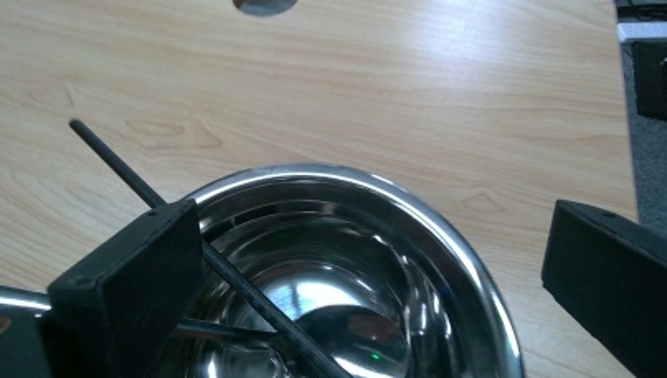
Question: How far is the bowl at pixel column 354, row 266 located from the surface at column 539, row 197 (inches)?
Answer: roughly 4.3 in

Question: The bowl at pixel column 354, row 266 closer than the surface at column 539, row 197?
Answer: yes

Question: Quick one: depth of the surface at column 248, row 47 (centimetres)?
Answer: 24.2 cm from the camera.

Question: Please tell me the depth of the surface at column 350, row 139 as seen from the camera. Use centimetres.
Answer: Depth: 20.6 cm.

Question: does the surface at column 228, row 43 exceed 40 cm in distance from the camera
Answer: no

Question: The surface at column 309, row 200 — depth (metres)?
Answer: The depth is 0.142 m.

